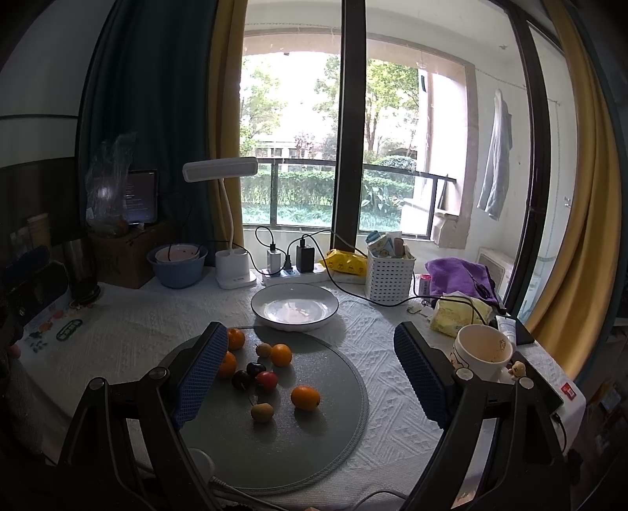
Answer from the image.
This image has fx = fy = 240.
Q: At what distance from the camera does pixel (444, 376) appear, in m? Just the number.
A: 0.070
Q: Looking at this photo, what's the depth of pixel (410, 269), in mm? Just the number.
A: 495
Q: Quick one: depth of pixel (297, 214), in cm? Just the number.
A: 209.2
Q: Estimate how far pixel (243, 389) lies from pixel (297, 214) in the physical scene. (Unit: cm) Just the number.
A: 189.3
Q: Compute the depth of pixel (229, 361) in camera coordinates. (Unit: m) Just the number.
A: 0.299
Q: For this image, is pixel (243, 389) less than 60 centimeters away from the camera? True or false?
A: true
